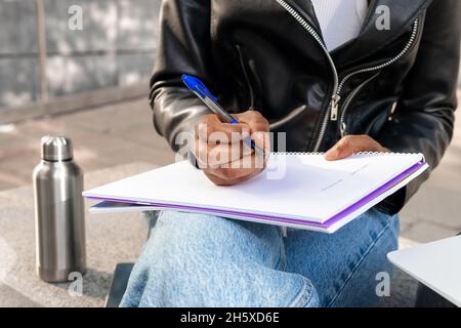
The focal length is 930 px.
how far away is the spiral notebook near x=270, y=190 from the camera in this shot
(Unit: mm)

Roughly 886 mm.

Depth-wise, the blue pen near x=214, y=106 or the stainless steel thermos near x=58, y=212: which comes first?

The blue pen.

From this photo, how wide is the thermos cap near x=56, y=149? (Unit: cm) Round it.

Roughly 4 cm.

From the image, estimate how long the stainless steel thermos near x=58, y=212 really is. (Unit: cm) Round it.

Roughly 21 cm.

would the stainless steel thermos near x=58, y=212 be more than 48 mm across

Yes.

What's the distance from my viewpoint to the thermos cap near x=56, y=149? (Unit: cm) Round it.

Roughly 133 cm.

